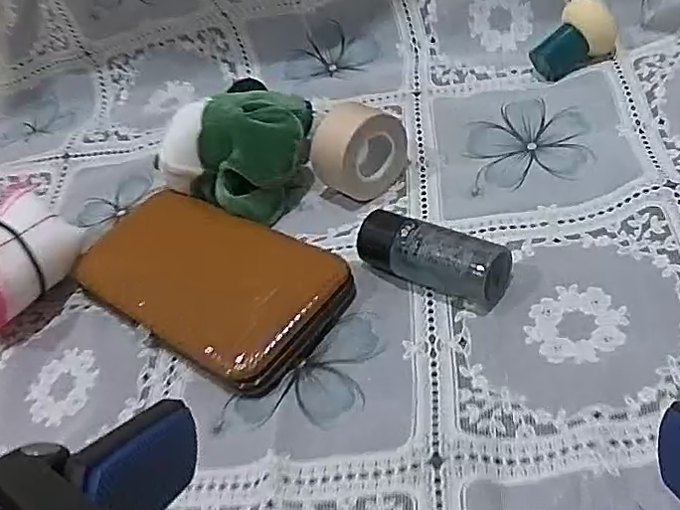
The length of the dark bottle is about seven centimetres.
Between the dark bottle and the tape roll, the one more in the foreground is the dark bottle.
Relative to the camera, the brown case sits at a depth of thirty-three centimetres.
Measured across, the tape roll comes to five centimetres.
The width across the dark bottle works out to three centimetres.
